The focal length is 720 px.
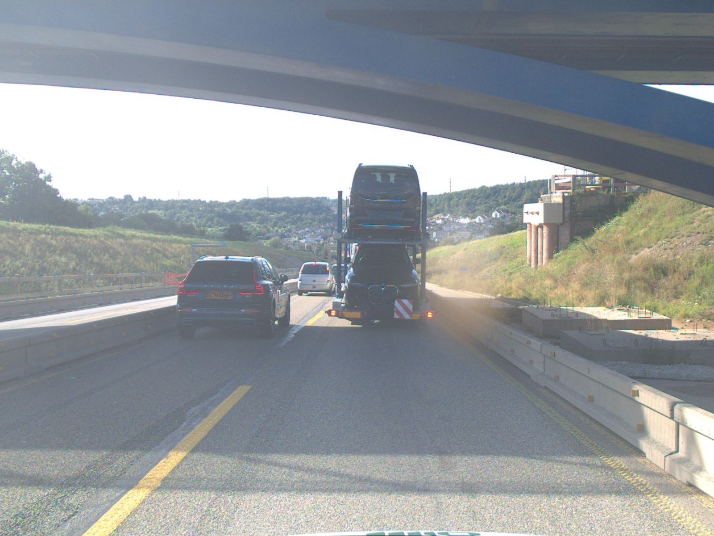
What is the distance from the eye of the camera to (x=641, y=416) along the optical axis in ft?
20.5

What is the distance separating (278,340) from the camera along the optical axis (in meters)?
14.1

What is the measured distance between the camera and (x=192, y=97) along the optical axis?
21.0 metres

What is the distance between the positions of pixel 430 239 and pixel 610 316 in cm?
738

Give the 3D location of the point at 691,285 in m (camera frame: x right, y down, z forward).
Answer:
(12.75, 0.64, 26.99)

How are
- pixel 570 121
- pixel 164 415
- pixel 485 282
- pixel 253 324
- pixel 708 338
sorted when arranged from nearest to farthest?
pixel 164 415 → pixel 253 324 → pixel 570 121 → pixel 708 338 → pixel 485 282

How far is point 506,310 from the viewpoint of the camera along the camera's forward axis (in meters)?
24.7

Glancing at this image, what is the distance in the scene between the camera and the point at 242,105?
21.1m

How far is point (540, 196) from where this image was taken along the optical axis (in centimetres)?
4902

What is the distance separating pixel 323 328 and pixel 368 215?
109 inches

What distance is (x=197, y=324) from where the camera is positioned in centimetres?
1353

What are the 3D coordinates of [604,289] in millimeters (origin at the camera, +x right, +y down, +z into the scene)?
(9324, 776, 26755)

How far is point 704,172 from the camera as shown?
19.1 meters

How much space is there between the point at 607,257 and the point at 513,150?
1417 cm

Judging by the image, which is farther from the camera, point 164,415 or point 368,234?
point 368,234

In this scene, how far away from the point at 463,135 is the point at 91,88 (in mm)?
10727

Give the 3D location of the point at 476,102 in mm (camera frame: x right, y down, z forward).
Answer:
(2572, -3389, 15450)

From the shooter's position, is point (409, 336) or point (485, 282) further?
point (485, 282)

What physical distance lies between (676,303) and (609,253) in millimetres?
7046

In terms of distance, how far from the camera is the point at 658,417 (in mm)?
5883

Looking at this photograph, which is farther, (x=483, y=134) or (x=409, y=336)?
(x=483, y=134)

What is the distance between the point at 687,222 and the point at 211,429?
30.0 metres

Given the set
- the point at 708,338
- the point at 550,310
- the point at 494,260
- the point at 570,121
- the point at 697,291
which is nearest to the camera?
the point at 570,121
